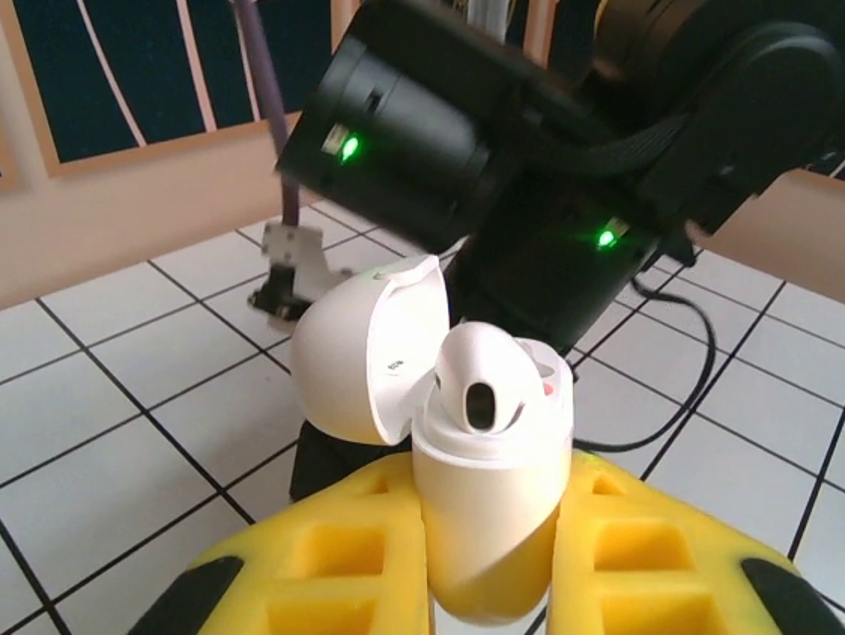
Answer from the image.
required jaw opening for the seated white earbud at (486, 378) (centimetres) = 1.3
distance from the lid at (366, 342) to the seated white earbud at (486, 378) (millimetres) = 15
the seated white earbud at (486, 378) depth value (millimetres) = 72
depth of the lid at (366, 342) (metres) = 0.073
